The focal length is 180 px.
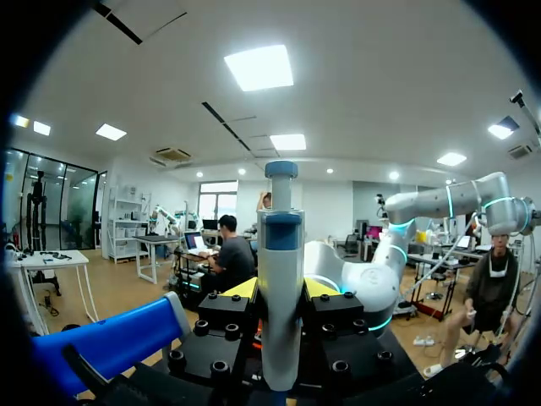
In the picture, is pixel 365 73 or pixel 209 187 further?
pixel 209 187

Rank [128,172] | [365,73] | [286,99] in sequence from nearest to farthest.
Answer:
[365,73], [286,99], [128,172]

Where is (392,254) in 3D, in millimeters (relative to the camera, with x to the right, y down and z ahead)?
(291, 109, 387)

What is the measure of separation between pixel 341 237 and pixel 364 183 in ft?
6.149

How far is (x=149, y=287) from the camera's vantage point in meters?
2.107

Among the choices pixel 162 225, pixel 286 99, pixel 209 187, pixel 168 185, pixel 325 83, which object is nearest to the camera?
pixel 325 83

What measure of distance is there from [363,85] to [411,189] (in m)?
5.051

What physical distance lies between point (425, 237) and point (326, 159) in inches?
118.49

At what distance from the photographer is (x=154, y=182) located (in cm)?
423.1

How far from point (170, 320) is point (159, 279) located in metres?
3.219

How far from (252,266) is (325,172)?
3.644 metres

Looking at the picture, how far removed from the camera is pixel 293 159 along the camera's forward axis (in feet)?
12.672

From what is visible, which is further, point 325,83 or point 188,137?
point 188,137

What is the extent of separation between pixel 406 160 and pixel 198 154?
480.0 cm

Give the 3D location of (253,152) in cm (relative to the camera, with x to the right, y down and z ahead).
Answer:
(-57.4, -129.3, 375.9)

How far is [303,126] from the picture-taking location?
2.601 metres

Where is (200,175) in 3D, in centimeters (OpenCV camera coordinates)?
(-240.8, -111.0, 505.4)

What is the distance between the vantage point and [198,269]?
265.4 cm

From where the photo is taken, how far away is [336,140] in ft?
9.836

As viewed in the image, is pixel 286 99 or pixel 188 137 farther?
pixel 188 137

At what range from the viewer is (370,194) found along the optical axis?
516.0cm

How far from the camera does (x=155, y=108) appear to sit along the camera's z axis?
1.754m

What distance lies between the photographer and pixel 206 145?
10.570ft
